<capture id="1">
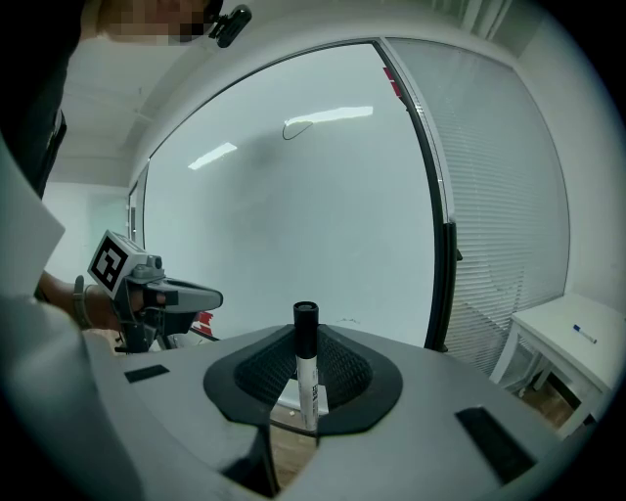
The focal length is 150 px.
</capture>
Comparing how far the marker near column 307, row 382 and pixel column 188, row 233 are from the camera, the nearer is the marker near column 307, row 382.
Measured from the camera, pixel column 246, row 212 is 320 mm away.
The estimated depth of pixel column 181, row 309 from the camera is 146 mm.
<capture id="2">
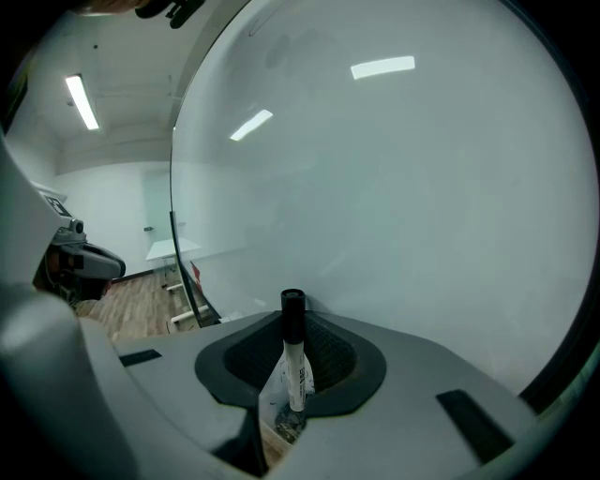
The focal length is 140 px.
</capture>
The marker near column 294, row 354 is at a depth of 103 mm.
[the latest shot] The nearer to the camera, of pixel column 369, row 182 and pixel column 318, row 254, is pixel column 369, row 182.
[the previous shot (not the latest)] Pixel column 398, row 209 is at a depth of 234 mm.
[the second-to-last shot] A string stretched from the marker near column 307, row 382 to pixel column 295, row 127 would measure 426 mm.
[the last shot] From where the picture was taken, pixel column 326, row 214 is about 78 mm away.
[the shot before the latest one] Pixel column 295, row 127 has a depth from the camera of 273 mm.
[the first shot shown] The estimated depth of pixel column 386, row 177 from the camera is 235 mm.
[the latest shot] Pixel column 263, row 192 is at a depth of 109 mm.
